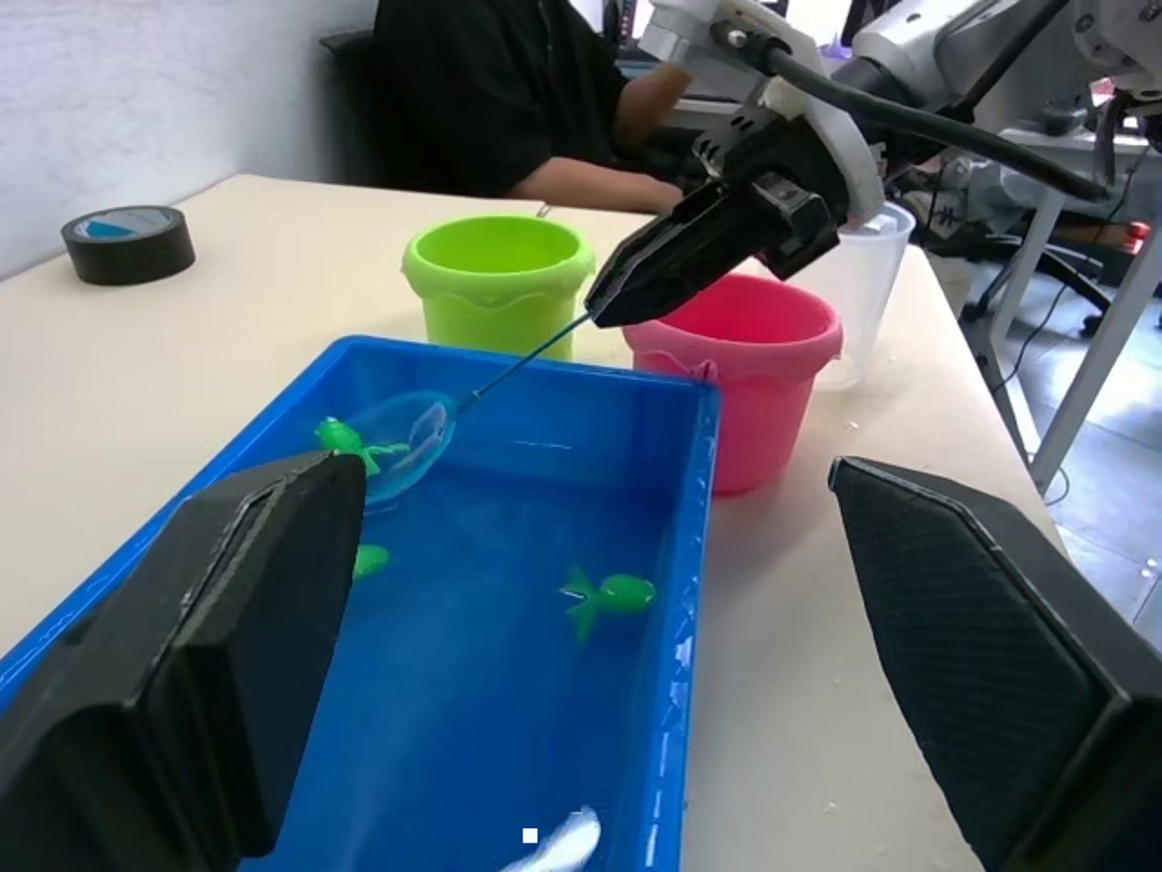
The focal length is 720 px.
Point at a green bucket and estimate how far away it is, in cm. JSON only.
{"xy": [498, 280], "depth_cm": 36.1}
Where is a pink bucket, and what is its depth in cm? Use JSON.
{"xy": [759, 355], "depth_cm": 29.3}
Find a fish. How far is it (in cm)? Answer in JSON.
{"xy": [623, 594], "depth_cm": 29.1}
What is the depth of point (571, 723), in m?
0.249
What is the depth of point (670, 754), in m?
0.183
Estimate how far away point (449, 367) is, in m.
0.333
